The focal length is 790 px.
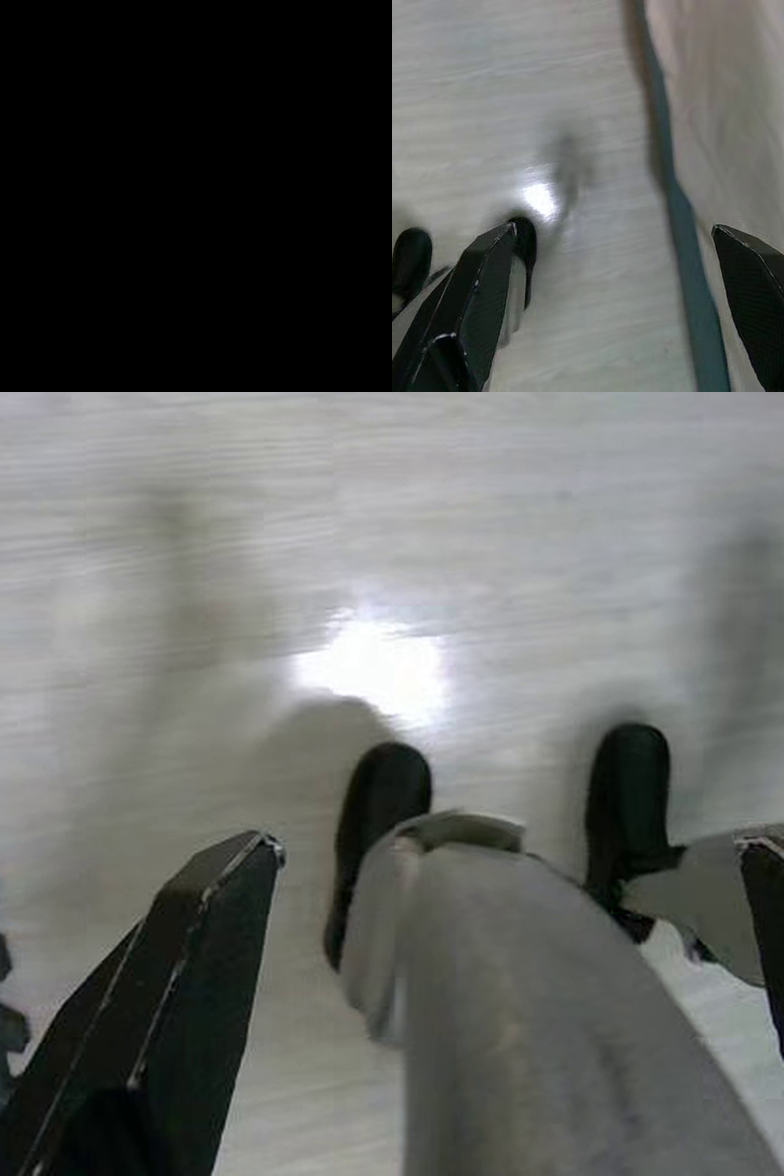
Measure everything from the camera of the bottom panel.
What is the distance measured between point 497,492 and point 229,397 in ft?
0.69

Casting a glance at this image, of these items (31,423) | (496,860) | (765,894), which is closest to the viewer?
(765,894)

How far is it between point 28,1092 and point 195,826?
0.58 m

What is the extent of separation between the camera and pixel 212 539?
1.946 feet

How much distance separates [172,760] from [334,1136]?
0.35 metres

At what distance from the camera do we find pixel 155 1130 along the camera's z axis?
7.2 cm

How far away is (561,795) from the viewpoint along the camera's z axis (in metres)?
0.66

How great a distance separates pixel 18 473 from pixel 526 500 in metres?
0.38

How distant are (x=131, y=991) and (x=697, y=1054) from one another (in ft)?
0.40

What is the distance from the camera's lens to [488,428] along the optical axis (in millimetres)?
592

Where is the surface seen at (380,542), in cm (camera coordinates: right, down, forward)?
(-0.9, -18.8, 60.5)

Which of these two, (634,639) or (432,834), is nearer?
(432,834)

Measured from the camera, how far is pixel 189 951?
0.269 ft

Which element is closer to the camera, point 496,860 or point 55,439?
point 496,860

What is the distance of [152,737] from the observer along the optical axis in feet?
2.03

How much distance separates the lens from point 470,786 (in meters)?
0.65

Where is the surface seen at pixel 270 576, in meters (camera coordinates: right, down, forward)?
(-0.093, -0.160, 0.602)

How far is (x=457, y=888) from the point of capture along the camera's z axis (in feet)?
0.77

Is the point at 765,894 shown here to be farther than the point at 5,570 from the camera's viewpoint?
No

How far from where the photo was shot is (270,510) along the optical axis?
59.3 cm

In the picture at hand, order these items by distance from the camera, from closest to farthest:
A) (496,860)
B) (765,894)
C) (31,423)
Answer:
1. (765,894)
2. (496,860)
3. (31,423)

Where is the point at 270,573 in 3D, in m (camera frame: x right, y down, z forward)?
(-0.093, -0.161, 0.602)

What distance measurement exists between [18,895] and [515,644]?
43.7 cm
